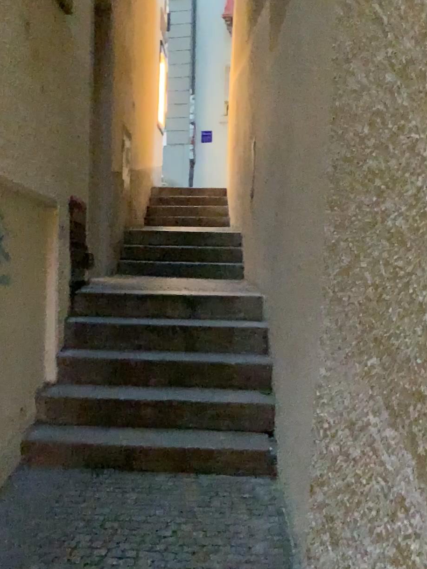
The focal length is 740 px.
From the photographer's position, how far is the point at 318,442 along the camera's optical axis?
2.44 m

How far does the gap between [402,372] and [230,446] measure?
2461 millimetres

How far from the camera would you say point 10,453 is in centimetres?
383

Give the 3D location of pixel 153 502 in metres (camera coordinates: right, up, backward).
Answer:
(-0.27, -1.00, -3.37)

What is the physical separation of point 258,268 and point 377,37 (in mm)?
3173

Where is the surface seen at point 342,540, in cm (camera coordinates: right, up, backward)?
(34, -68, -197)

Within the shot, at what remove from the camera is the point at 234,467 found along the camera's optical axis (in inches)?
154

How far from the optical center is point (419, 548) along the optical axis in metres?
1.30

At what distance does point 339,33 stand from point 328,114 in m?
0.26

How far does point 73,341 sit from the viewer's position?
4.78 m

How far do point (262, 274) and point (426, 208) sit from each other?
11.0 ft

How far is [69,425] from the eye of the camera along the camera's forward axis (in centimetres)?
412

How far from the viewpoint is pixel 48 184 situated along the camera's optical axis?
168 inches

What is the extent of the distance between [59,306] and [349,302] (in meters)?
2.99

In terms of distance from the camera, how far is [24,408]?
13.4ft

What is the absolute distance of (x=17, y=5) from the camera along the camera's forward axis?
3410mm

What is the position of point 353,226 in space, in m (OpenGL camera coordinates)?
(0.38, 0.16, -2.05)

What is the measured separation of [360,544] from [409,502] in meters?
0.42
